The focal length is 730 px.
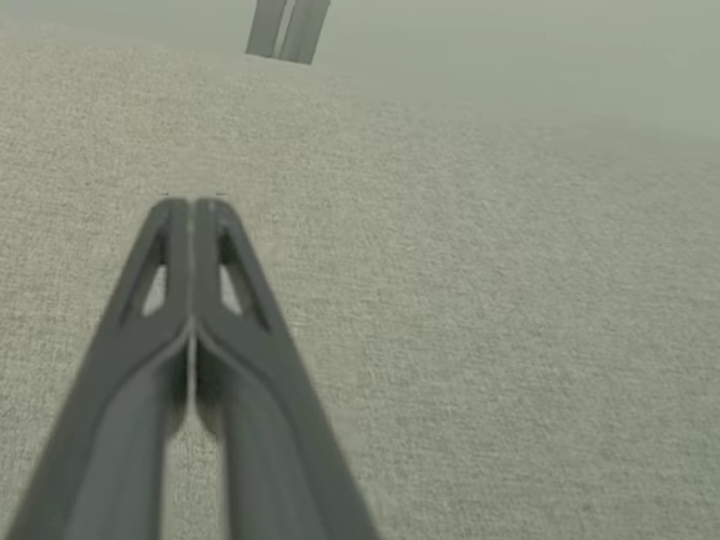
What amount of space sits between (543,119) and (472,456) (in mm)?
334

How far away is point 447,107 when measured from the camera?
0.508m

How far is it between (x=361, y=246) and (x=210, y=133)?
0.341ft

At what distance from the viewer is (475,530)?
0.248m

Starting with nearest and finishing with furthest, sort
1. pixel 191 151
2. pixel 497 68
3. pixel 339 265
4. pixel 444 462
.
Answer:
1. pixel 444 462
2. pixel 339 265
3. pixel 191 151
4. pixel 497 68

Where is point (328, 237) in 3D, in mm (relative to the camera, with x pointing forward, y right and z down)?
(329, -14, -15)

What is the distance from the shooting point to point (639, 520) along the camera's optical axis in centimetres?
27.5

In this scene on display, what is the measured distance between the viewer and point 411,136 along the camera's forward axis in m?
0.440

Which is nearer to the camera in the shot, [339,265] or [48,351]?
[48,351]

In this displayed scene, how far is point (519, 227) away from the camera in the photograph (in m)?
0.388

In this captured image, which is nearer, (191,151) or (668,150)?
(191,151)

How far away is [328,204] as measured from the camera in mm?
350

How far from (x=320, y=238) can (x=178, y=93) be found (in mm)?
139

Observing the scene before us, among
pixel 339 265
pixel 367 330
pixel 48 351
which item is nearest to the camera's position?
pixel 48 351

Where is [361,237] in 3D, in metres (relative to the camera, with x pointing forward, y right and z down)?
(0.337, 0.000, -0.015)

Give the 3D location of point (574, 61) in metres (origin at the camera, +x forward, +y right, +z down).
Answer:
(0.909, 0.246, -0.247)

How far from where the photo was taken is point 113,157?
323 mm

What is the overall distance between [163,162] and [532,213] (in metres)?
0.193

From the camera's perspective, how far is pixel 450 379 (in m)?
0.290

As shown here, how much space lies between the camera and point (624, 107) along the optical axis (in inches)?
37.92

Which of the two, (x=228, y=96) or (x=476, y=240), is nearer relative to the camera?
(x=476, y=240)

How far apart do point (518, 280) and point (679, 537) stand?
11.6 centimetres

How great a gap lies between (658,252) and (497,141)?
0.113 metres
